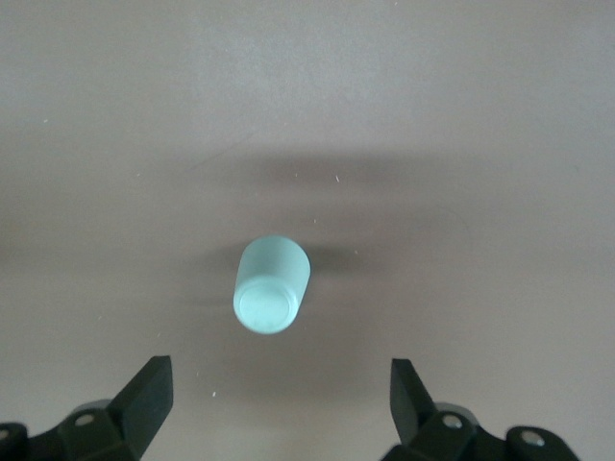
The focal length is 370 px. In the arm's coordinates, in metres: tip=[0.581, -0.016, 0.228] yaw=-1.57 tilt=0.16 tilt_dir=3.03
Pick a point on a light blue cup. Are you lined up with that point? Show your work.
Light blue cup: at (274, 264)
Where the gripper would land: (300, 229)
Gap right in the image ≈ -0.022 m
Gap up in the image ≈ -0.016 m
Image right, in the arm's axes = (cos(yaw), sin(yaw)) = (cos(-1.57), sin(-1.57)) = (0.001, -1.000)
Image up, in the arm's axes = (-sin(yaw), cos(yaw)) = (1.000, 0.001)
Move = gap right × image right + gap up × image up = -0.022 × (0.001, -1.000) + (-0.016) × (1.000, 0.001) = (-0.016, 0.022) m
Goal = tip + move = (0.581, -0.016) + (-0.016, 0.022) = (0.565, 0.006) m
Length of the move = √((-0.016)² + 0.022²) = 0.027 m
Lined up (within 0.02 m)? 0.027 ≥ 0.02, so no
